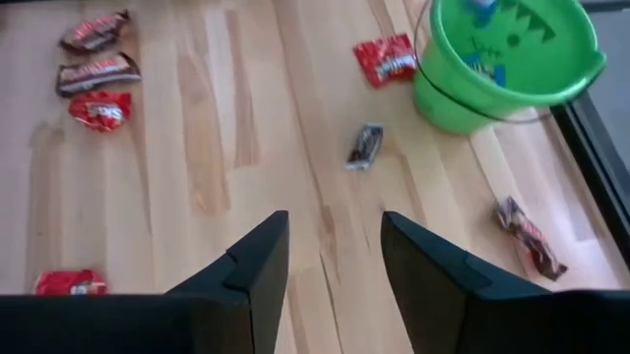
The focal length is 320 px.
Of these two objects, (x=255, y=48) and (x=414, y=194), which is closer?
(x=414, y=194)

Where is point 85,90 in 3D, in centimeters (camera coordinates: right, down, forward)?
(-27.1, -10.0, 37.7)

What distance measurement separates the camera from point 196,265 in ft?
1.108

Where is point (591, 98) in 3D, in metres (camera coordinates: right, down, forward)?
(0.433, -0.119, 0.495)

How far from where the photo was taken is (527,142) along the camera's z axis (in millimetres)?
423

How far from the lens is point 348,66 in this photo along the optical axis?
0.436 meters

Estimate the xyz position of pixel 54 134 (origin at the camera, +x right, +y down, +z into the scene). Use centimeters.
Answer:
(-30.0, -4.7, 36.8)

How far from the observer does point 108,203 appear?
350mm

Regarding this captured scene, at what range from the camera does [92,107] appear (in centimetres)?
35.6

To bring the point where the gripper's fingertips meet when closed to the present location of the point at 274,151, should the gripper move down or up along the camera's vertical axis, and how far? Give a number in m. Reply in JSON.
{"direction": "up", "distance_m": 0.046}

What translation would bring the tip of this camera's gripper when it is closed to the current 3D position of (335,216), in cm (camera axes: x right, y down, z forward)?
(1.4, 2.9, 25.9)

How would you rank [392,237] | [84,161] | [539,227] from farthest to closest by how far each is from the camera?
[539,227] > [84,161] > [392,237]

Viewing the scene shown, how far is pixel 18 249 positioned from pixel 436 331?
41.9 centimetres

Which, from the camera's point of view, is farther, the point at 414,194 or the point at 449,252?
the point at 414,194

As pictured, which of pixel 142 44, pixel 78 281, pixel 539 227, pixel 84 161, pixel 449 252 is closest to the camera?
pixel 449 252

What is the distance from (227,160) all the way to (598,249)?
45.8cm

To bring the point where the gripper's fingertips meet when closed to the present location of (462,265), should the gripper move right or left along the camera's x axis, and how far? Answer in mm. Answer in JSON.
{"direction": "right", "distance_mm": 22}

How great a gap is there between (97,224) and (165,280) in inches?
3.82

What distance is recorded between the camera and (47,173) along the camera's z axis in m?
0.354

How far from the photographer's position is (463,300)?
2.48 inches

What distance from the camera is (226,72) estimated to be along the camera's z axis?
41.6 cm

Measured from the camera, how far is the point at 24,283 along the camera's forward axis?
0.317 meters

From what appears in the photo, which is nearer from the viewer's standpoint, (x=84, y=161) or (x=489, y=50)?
(x=84, y=161)

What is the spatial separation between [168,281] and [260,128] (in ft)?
0.652

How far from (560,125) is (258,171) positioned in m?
0.410

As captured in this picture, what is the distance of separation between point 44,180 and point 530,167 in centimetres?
58.0

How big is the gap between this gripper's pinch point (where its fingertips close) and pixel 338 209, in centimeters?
26.4
